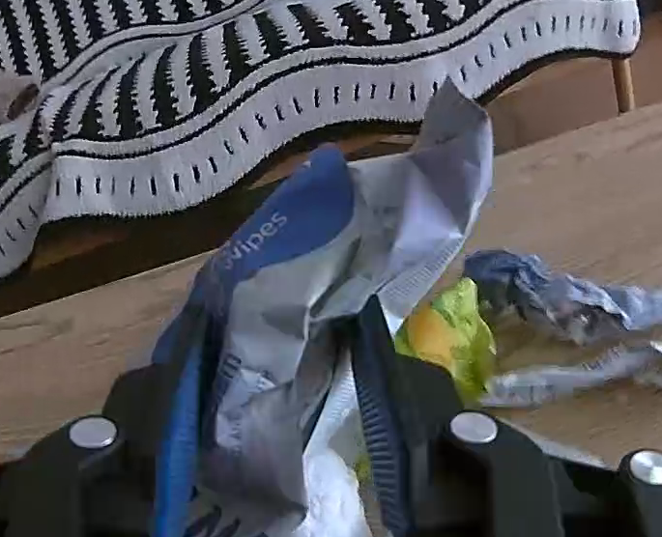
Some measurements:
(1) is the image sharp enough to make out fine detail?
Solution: Not really, it's a bit soft and fine detail is smeared.
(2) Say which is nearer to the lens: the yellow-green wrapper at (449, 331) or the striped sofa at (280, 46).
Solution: the yellow-green wrapper
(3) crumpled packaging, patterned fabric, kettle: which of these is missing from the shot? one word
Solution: Kettle
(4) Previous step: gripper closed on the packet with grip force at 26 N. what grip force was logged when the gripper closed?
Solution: 26 N
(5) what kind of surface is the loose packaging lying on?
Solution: light wood-look surface
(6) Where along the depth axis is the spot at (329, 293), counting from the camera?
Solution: 11.2cm
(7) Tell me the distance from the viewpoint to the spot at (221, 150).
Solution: 89.0cm
